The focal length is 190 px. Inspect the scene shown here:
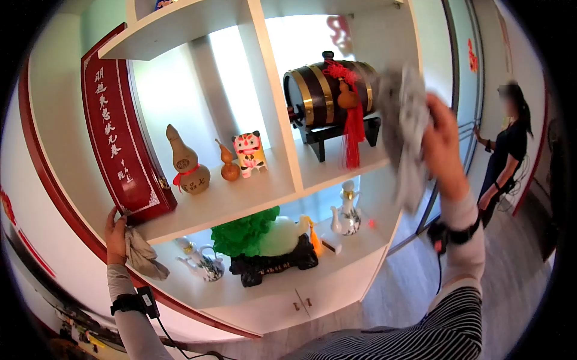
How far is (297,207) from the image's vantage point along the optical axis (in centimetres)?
72.4

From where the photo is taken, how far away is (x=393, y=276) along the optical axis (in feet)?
4.081

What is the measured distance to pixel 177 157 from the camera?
1.193 feet

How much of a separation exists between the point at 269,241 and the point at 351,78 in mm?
461

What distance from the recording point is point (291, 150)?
0.301 metres

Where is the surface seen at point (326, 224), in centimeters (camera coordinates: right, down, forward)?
(19.4, 19.2, 79.6)

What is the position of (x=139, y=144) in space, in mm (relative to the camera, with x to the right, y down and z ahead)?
(-308, -82, 306)

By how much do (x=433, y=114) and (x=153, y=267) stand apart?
580mm

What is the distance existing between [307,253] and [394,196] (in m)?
0.422

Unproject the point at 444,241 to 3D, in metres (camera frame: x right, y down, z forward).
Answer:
(0.270, 0.100, 0.208)

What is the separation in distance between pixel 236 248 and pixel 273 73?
440 mm

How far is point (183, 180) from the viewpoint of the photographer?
0.388 m

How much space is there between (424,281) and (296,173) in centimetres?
163.3

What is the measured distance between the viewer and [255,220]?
0.487 m

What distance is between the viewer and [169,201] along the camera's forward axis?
1.235 feet

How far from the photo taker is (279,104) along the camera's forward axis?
25.2 centimetres

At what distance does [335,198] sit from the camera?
2.500 ft
